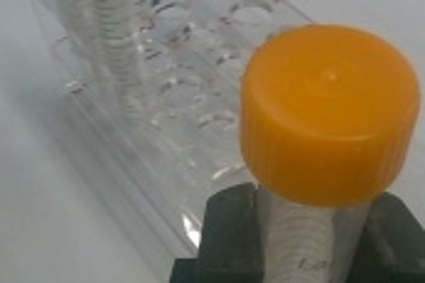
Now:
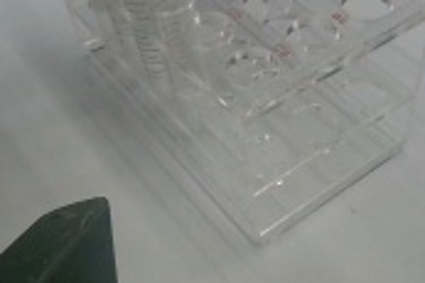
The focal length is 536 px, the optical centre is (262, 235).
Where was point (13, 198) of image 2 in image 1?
out of view
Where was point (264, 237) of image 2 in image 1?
hidden
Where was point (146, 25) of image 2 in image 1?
[125, 83]
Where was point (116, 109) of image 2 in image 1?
[94, 150]
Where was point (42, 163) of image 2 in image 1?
[21, 201]
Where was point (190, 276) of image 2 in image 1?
out of view
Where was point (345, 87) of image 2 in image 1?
hidden
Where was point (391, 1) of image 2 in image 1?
hidden
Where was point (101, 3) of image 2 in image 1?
[84, 54]
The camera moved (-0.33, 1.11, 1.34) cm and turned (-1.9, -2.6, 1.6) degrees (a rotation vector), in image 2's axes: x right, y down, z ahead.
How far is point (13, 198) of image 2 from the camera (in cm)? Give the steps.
Match in image 1: out of view, so can't triangulate
Estimated depth ≈ 23.2 cm
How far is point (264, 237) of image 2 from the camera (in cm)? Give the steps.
Match in image 1: hidden, so can't triangulate
Estimated depth ≈ 21.4 cm
